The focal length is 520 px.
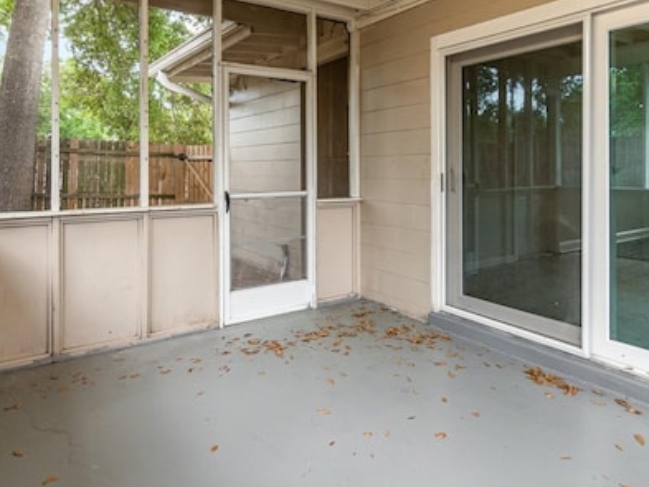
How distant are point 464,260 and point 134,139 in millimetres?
2859

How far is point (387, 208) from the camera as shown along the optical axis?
16.4ft

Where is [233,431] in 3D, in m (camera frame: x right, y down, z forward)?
(-0.46, 0.98, 2.76)

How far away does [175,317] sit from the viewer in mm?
4416

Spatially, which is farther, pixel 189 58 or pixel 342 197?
pixel 342 197

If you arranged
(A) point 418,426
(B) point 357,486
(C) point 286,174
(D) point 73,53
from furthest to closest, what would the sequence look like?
(C) point 286,174 > (D) point 73,53 > (A) point 418,426 > (B) point 357,486

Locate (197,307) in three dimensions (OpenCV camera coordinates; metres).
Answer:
(-1.07, 0.54, 4.51)

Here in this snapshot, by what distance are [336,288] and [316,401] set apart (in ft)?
7.48

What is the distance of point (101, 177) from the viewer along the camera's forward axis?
4.05 meters

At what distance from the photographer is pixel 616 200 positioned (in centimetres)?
312

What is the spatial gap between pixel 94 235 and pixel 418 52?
3.07 meters

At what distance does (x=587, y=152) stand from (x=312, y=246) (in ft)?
8.71

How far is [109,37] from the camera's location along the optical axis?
4.05 metres

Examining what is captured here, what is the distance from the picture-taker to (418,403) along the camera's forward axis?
301 centimetres

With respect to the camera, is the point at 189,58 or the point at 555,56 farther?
the point at 189,58

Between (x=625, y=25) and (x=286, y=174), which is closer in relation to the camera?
(x=625, y=25)

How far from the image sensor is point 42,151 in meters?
3.85

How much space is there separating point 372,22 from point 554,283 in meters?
3.05

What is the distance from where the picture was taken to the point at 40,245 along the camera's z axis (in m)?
3.82

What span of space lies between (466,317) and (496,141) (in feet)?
4.82

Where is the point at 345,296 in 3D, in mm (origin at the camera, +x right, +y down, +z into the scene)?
(235, 545, 5384)

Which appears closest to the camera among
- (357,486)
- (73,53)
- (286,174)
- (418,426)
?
(357,486)

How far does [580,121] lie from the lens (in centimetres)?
332
